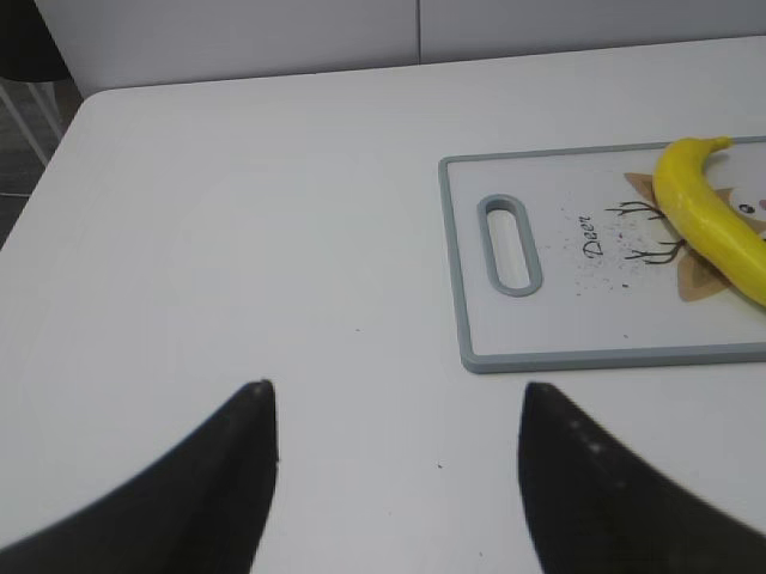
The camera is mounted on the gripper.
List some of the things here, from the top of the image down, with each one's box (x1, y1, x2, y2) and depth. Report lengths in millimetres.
yellow banana: [653, 136, 766, 306]; 450 mm
white cutting board: [440, 138, 766, 372]; 424 mm

